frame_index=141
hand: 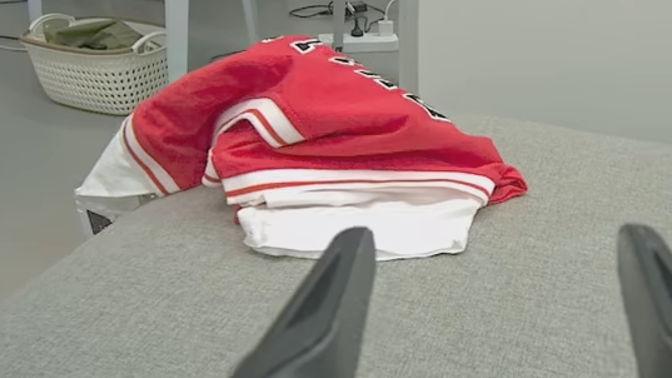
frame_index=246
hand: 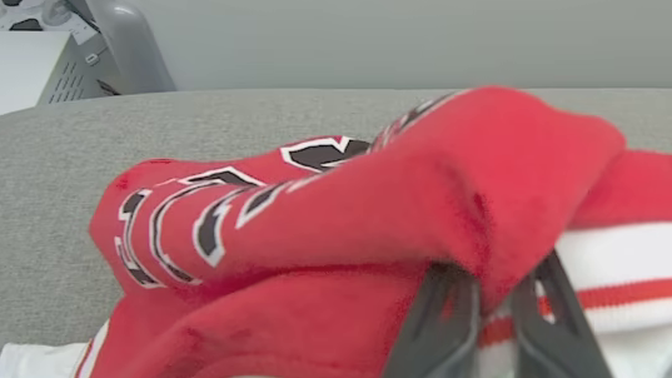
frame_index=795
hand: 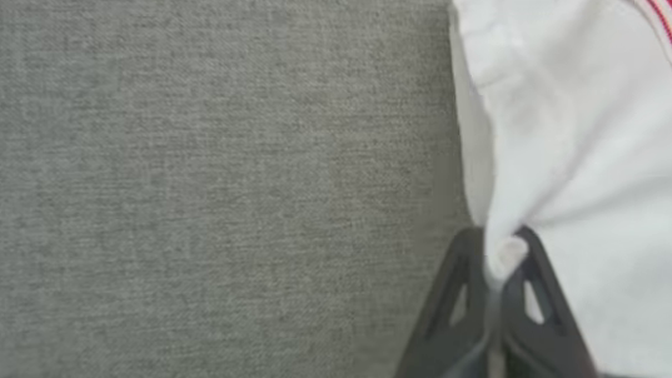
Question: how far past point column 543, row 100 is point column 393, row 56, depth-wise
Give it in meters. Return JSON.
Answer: {"answer_m": 0.033}

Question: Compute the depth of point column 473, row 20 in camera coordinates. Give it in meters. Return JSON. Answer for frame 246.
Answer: {"answer_m": 0.597}

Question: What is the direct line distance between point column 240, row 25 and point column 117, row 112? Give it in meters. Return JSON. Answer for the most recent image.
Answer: {"answer_m": 0.039}

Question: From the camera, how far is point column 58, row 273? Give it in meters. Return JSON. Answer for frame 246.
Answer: {"answer_m": 0.336}

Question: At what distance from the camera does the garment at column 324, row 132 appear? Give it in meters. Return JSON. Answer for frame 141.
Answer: {"answer_m": 0.369}

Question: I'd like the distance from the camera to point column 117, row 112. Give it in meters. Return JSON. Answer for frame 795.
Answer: {"answer_m": 0.168}

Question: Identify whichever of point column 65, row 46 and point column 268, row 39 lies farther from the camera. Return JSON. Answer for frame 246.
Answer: {"answer": "point column 65, row 46"}

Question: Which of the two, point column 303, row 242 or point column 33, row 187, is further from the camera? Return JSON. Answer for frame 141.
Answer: {"answer": "point column 33, row 187"}

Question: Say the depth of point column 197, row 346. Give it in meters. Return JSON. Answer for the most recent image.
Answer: {"answer_m": 0.159}

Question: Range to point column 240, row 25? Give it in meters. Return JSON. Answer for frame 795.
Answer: {"answer_m": 0.176}

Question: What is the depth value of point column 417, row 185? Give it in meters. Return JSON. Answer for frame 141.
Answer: {"answer_m": 0.366}

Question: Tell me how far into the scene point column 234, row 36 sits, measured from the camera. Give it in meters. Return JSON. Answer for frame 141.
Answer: {"answer_m": 1.948}

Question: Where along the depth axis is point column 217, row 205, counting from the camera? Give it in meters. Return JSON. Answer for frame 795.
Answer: {"answer_m": 0.165}

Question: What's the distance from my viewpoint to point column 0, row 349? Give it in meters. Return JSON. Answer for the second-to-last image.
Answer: {"answer_m": 0.314}

